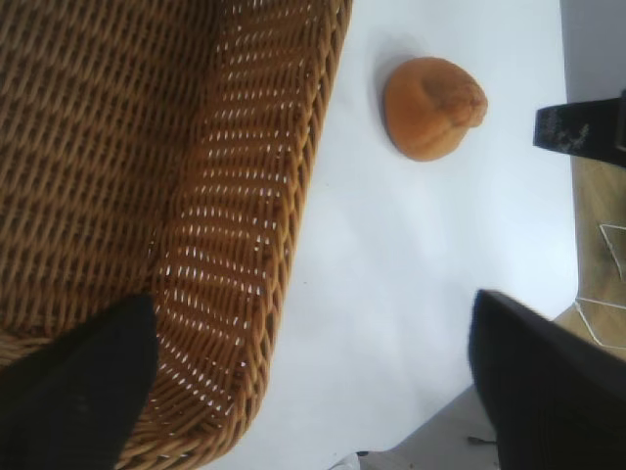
Measured from the camera, pixel x=39, y=430 is 2.9 inches away.
Between pixel x=269, y=258 and pixel x=69, y=372, the one more in the foreground is pixel x=69, y=372.
Relative to the camera, pixel x=214, y=116 sits at a depth of 11.2 inches.
For pixel x=155, y=393 versus pixel x=334, y=257, closer to the camera is pixel x=155, y=393.
Pixel x=214, y=116 and pixel x=334, y=257 sit about 6.0 inches from each other.
The range from the camera to pixel x=348, y=385 is 16.1 inches.
